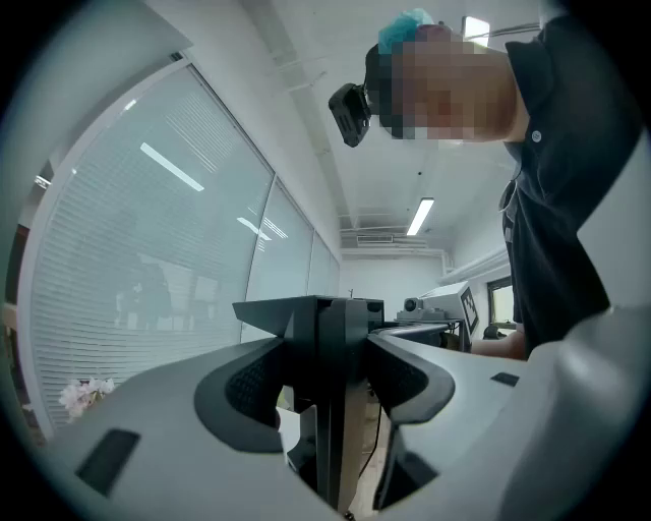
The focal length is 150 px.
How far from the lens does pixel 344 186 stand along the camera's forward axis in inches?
97.19

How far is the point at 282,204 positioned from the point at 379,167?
5.395ft

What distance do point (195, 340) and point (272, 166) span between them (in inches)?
54.85

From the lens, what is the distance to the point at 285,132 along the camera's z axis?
129.6 centimetres

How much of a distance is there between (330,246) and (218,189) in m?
2.157

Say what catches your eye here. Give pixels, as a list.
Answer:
- telephone (327, 332)

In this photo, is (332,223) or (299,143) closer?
(299,143)

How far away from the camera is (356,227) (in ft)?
11.094

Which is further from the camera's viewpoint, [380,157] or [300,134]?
[380,157]

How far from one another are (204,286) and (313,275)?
1.499 meters

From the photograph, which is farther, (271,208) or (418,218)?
(418,218)

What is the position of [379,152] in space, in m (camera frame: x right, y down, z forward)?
(0.760, -1.550, 1.804)

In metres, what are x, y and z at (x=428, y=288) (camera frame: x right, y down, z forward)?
(2.250, 0.559, 2.956)

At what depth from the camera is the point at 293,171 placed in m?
1.512

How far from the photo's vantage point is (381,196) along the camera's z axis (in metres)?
2.542

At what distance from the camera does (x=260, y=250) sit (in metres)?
1.130

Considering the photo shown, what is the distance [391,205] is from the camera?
8.728 ft

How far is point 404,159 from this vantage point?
71.06 inches
